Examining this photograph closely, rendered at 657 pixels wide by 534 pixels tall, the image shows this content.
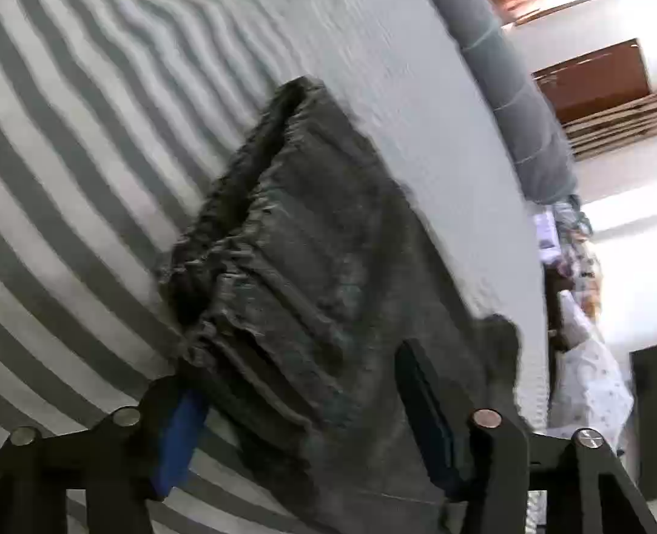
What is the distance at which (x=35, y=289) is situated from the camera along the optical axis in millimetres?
77

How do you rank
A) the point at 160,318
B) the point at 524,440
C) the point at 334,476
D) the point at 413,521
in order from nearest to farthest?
the point at 524,440 → the point at 160,318 → the point at 334,476 → the point at 413,521

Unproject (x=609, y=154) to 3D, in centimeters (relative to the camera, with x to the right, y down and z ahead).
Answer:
(285.5, -106.0, 281.5)

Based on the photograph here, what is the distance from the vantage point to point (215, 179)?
0.133 meters

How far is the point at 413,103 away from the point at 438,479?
347 millimetres

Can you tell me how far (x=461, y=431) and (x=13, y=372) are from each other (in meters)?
0.110

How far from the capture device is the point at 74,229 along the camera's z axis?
0.088 m

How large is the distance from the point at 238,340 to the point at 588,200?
3.561 m

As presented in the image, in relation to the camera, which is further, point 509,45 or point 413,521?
point 509,45

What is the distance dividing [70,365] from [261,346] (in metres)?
0.056

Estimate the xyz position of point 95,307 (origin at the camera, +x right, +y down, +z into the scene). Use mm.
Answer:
(-66, 13, 90)

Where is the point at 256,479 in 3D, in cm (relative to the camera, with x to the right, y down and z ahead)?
(-2.7, 8.3, 12.6)

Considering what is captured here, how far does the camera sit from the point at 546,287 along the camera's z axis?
1.976 m

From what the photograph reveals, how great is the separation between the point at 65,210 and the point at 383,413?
166mm

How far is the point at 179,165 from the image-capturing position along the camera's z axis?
120mm

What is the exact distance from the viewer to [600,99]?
269.4 cm

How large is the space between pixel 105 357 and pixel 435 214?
0.919 feet

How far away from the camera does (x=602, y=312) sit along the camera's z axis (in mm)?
1998

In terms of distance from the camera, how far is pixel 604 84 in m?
2.560

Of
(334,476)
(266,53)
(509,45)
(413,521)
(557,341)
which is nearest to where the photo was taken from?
(334,476)

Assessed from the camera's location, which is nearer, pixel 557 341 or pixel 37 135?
pixel 37 135

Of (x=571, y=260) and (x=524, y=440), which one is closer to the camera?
(x=524, y=440)

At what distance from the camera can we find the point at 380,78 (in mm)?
283
